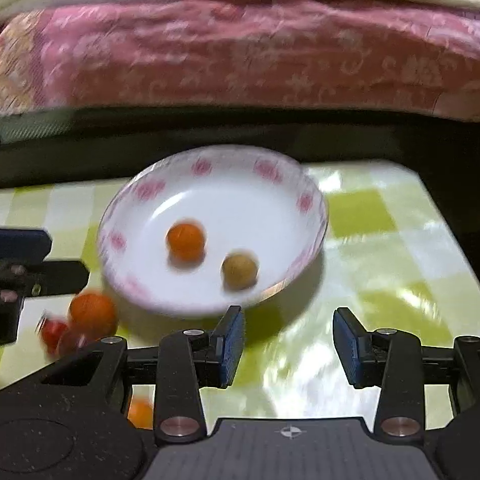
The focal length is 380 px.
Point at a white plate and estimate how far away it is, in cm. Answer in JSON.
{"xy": [255, 199], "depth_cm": 33.2}
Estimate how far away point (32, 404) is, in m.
0.05
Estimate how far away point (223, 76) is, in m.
0.33
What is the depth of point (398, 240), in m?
0.31
